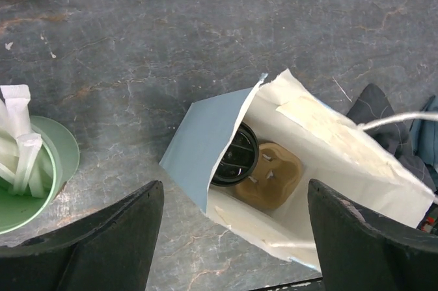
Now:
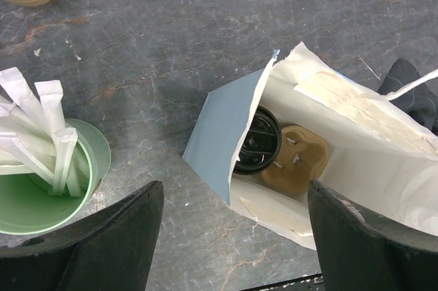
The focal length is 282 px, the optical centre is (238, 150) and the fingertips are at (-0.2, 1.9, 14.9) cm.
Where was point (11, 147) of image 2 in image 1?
out of view
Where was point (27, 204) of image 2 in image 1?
out of view
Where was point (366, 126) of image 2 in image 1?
[338, 149]
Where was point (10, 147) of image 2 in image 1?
out of view
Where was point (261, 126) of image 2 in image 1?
[241, 141]
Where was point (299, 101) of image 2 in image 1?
[279, 121]
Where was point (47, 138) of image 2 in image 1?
[11, 138]
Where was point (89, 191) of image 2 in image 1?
[52, 192]
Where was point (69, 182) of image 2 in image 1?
[32, 182]
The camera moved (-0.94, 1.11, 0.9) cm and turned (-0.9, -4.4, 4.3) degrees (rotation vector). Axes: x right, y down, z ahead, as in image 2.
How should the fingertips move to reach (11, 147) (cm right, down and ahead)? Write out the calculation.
In image 1: out of view, so can't triangulate
Depth ≈ 19.8 cm
Right of the camera ≈ -16.1 cm
Down from the camera ≈ -0.2 cm
From the fingertips = (right, down, depth) − fingertips = (-16.1, -0.2, 19.8) − (-0.2, 1.9, 14.9) = (-15.9, -2.1, 4.9) cm
Between the fingers? no
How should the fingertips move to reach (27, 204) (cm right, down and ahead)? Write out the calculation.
In image 1: out of view, so can't triangulate
Depth ≈ 28.9 cm
Right of the camera ≈ -21.9 cm
Down from the camera ≈ 5.6 cm
From the fingertips = (right, down, depth) − fingertips = (-21.9, 5.6, 28.9) − (-0.2, 1.9, 14.9) = (-21.7, 3.7, 14.0) cm
Between the fingers? no
